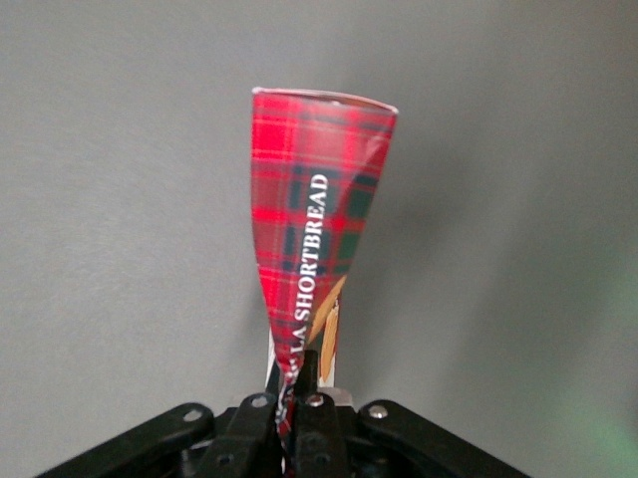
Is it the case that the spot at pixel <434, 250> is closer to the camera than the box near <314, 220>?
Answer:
No.
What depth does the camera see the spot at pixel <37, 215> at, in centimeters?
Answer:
24.4 cm.
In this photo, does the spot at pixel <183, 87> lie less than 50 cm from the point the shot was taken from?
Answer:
Yes.
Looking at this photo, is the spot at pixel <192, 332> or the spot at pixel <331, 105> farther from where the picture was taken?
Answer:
The spot at pixel <192, 332>.
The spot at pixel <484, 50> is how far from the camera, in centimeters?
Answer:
28.5 cm.
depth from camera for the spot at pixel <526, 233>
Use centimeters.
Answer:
31.5 cm.
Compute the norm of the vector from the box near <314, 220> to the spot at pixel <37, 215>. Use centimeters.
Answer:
22.6 cm.
